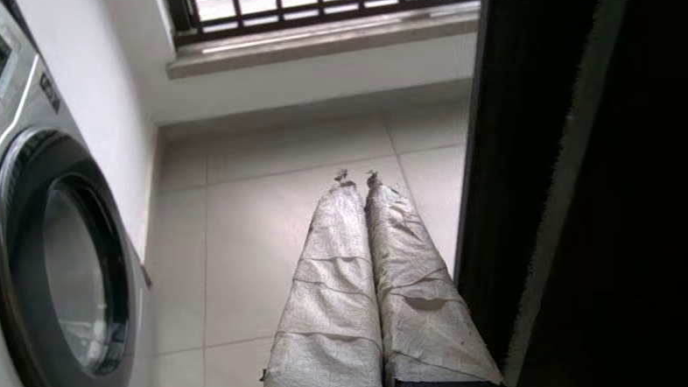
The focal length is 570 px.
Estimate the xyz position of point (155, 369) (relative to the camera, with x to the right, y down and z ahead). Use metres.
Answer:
(-0.452, 0.424, 1.334)

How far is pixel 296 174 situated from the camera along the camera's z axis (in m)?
1.778

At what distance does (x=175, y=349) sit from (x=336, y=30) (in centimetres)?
110.0

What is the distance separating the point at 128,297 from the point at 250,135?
927 mm

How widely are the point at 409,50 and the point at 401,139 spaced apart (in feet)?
0.962

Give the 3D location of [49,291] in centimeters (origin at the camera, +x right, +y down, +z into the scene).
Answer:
(-40.8, 13.5, 76.8)

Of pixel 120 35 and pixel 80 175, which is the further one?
pixel 120 35

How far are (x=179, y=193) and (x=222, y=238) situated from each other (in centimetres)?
25.0

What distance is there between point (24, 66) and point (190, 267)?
2.557ft

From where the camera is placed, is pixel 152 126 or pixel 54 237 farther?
pixel 152 126

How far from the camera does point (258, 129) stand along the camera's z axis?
6.357ft

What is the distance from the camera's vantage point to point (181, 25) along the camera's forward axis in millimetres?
1866

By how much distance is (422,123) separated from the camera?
1.900m

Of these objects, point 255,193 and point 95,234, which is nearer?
point 95,234

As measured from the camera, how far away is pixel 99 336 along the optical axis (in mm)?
987

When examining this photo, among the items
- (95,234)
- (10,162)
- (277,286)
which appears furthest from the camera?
(277,286)

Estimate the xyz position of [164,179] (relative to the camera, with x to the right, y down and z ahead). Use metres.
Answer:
(-0.566, -0.041, 1.803)

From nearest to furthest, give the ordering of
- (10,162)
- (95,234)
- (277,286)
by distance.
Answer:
1. (10,162)
2. (95,234)
3. (277,286)

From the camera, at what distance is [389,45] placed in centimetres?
187.4

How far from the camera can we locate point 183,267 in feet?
5.097

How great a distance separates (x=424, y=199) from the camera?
65.17 inches

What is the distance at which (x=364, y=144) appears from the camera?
185.1cm

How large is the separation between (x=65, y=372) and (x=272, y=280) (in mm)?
743
